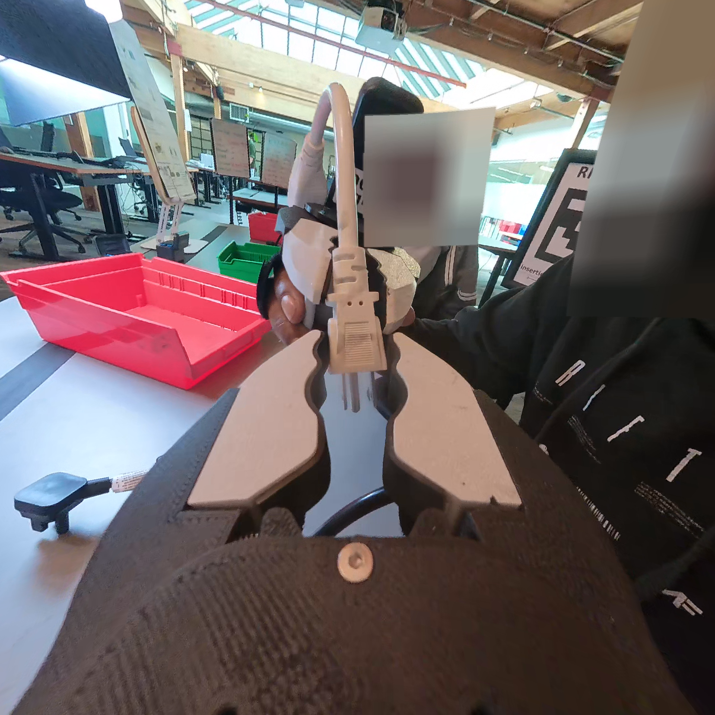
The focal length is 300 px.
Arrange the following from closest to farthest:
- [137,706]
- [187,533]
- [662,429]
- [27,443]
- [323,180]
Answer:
1. [137,706]
2. [187,533]
3. [323,180]
4. [662,429]
5. [27,443]

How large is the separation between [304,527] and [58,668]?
0.27 m

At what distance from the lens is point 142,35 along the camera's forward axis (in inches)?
192.87

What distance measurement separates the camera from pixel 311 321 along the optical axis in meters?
0.17

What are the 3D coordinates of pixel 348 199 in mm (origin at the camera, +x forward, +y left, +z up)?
(126, 4, 66)

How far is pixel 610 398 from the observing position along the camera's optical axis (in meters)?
0.29

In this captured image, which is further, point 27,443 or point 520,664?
point 27,443

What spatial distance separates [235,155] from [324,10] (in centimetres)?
434.8

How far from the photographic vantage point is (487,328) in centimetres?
41.9

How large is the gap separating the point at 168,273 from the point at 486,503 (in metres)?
0.68

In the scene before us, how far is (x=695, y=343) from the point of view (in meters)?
0.24

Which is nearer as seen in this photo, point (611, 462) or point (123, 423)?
point (611, 462)

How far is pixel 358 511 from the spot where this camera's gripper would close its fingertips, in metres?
0.09

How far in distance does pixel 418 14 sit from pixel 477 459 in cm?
569.0

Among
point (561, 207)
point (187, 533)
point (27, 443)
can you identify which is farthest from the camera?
point (561, 207)

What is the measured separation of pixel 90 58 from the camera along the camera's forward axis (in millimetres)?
323

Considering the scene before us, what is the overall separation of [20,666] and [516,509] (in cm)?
31.1

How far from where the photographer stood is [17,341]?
0.45 meters

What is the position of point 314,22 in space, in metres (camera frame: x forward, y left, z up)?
(4.662, 0.668, 5.200)

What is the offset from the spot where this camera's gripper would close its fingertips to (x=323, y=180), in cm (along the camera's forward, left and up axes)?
(7.0, 2.4, 11.8)

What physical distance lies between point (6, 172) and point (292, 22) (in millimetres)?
4913

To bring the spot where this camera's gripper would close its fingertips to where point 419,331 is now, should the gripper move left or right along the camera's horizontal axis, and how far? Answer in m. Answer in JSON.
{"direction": "right", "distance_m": 0.083}

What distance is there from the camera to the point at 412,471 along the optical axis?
0.226 feet

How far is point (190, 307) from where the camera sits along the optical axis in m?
0.59

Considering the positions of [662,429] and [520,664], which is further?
[662,429]

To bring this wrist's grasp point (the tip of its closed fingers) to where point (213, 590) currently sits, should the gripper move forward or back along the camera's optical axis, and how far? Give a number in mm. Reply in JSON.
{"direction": "back", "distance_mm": 98}

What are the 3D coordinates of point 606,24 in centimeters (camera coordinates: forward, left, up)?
(348.6, -289.3, 386.7)
